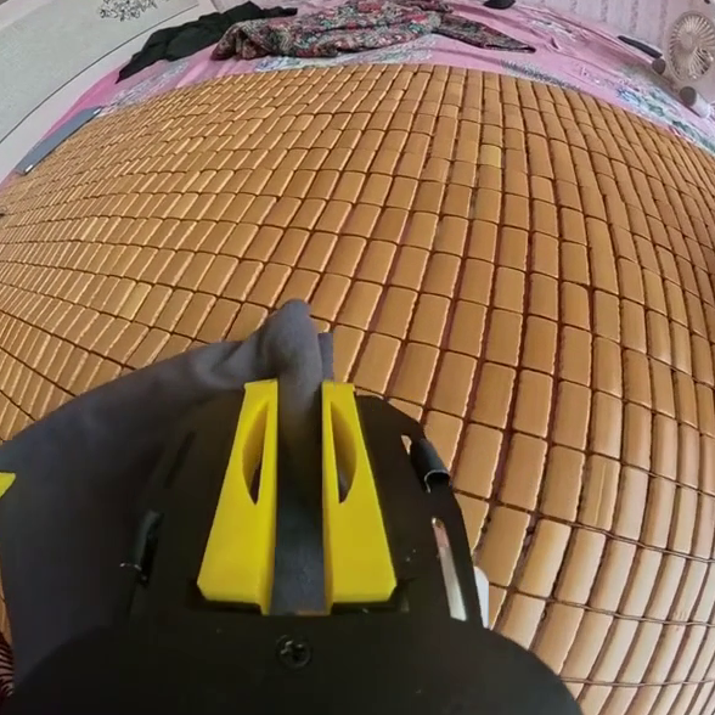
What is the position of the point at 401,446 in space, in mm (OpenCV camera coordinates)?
(12, 23, 89)

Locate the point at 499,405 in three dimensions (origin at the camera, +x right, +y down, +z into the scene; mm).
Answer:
(65, 21, 149)

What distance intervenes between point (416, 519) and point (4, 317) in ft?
1.32

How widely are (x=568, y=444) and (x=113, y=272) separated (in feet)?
1.04

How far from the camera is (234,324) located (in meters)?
0.18

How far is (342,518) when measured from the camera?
0.225 feet

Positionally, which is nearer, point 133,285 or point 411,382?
point 411,382

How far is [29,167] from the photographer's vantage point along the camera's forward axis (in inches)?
16.86

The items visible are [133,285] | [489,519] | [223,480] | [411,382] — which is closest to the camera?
[223,480]

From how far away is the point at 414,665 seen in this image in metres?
0.04

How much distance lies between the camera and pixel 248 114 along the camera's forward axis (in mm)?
310

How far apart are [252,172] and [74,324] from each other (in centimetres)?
19.0

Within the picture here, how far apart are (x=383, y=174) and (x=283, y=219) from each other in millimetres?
80

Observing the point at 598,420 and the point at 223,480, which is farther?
the point at 598,420

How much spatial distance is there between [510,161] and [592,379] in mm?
175

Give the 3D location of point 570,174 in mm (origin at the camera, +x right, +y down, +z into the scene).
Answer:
(168, -139, 217)

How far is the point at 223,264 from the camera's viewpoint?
208mm

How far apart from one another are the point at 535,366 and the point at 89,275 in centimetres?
32.5

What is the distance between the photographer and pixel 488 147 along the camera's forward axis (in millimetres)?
236

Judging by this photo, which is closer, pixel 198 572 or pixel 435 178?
pixel 198 572

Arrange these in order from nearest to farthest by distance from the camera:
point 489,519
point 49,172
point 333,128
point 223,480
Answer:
point 223,480, point 489,519, point 333,128, point 49,172

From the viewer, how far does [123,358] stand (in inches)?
7.06

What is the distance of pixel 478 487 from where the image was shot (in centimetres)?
13.3
